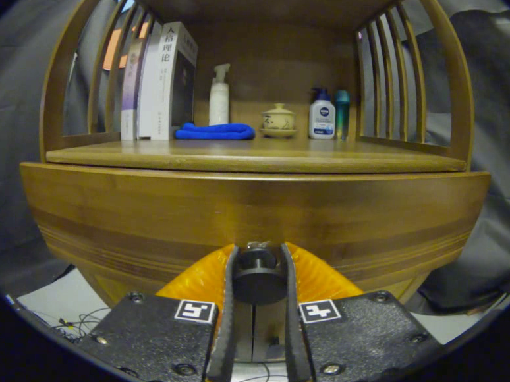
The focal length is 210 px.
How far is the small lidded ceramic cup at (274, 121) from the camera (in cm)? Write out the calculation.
Physical size ≈ 6.8 cm
Opposite edges: (262, 121), (294, 121)
Apparent size = 294 - 262 = 32 px
Distance = focal length × physical size / apparent size = 210 × 6.8 / 32 = 44.6 cm
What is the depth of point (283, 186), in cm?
13.9
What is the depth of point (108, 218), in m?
0.136
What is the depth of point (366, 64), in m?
0.440
